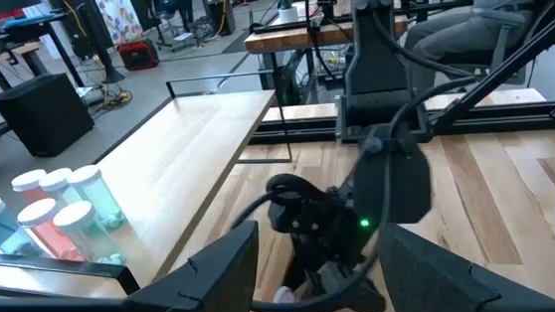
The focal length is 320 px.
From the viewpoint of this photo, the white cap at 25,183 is 28 cm away.
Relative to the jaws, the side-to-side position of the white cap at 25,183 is 25 cm left.
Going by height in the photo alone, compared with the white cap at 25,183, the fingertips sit lower.
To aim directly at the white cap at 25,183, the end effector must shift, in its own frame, down.
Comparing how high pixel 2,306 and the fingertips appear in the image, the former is lower.
